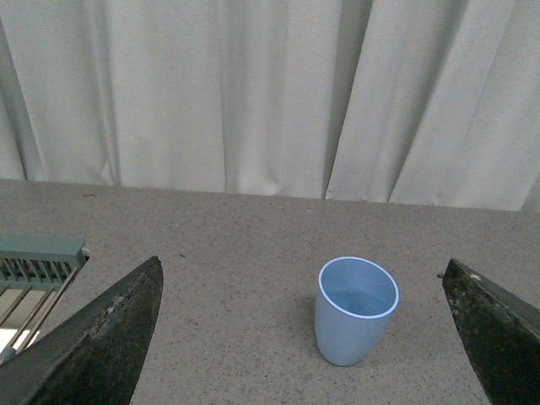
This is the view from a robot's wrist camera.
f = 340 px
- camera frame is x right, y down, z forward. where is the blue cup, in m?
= [0.100, 0.098, 0.379]
